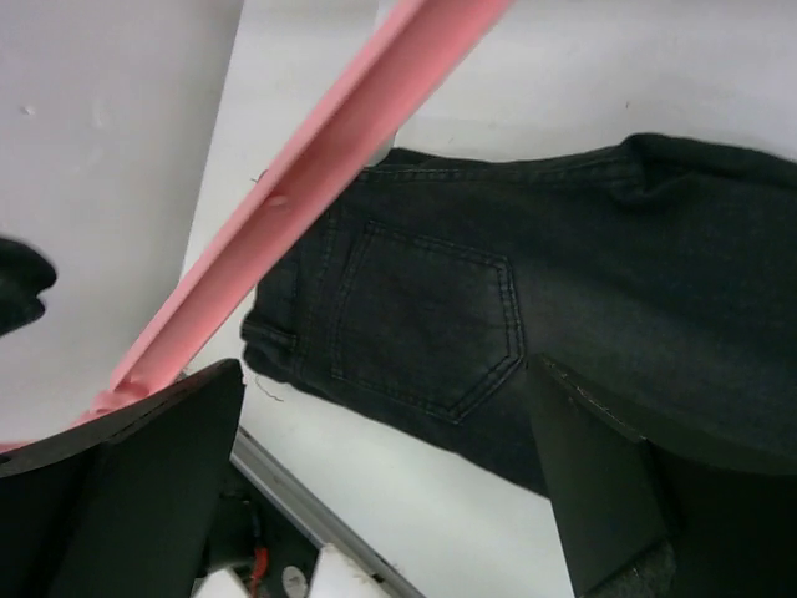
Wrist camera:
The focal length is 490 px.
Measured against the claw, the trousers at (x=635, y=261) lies right.
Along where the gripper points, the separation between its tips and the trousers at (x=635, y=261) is 3.8 in.
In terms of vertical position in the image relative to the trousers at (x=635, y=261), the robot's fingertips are further down.
